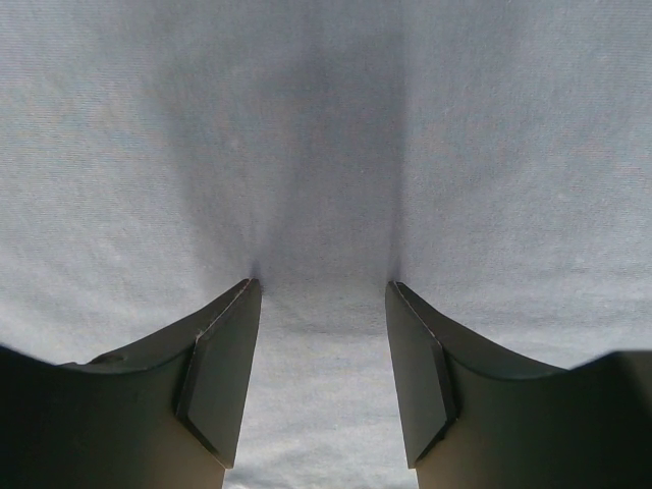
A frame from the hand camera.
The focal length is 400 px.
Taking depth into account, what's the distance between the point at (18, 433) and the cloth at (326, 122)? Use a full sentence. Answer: The point at (18, 433) and the cloth at (326, 122) are 10.4 cm apart.
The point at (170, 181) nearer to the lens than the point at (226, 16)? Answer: Nope.
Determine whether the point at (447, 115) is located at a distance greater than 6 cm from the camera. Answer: Yep.
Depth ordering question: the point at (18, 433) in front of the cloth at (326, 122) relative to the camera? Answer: Yep.
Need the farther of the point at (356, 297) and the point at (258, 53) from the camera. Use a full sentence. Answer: Of the point at (356, 297) and the point at (258, 53), the one sitting further away is the point at (356, 297).
